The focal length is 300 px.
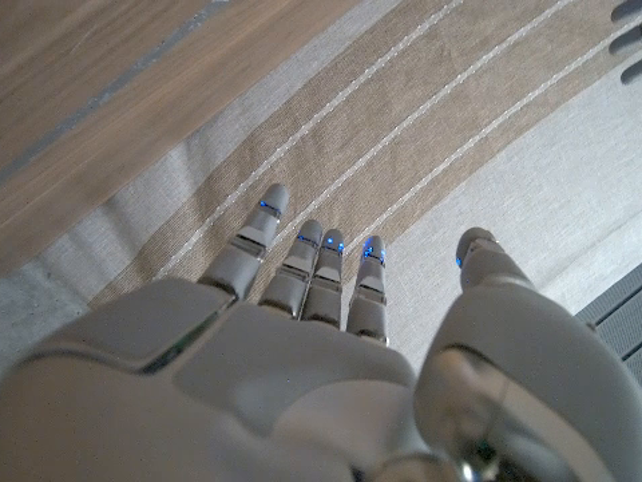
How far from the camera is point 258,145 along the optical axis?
57.3 cm

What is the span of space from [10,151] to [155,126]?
146 millimetres

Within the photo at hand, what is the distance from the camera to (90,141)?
362 millimetres

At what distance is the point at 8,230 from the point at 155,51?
361mm

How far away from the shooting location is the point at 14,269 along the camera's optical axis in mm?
610

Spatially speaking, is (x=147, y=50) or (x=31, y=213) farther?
(x=31, y=213)

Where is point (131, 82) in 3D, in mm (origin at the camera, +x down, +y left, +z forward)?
(-133, 168, 301)

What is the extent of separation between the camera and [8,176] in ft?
1.100

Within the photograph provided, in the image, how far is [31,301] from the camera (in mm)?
596

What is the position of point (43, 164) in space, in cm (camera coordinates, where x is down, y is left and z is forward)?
(-7.3, 28.4, 35.3)

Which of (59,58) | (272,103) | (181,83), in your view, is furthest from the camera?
(272,103)

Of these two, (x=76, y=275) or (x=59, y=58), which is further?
(x=76, y=275)

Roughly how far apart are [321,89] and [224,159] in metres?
0.215

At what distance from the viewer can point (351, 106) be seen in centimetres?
54.6

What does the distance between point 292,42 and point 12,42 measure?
285 mm

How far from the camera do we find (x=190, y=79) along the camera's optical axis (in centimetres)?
35.6

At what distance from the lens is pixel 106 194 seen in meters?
0.557

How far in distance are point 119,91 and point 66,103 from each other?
4.2 centimetres

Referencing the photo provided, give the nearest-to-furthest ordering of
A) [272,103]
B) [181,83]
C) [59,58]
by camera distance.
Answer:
[59,58], [181,83], [272,103]

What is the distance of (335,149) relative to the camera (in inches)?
22.18

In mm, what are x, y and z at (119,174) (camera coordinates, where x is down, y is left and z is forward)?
(-93, 303, 505)

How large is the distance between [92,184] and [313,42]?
0.372m

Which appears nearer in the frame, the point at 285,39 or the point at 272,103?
the point at 285,39
